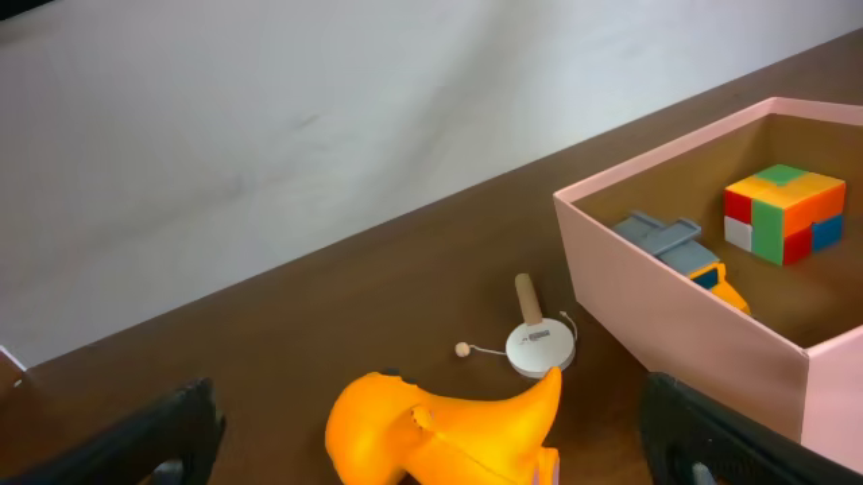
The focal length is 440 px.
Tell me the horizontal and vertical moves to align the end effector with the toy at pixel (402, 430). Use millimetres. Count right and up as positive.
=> -16, -123
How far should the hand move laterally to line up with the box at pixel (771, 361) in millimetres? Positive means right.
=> +138
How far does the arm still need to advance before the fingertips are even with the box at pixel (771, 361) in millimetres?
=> 66
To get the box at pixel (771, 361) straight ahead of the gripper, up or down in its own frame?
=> down
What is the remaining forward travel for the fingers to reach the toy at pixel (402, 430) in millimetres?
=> 97
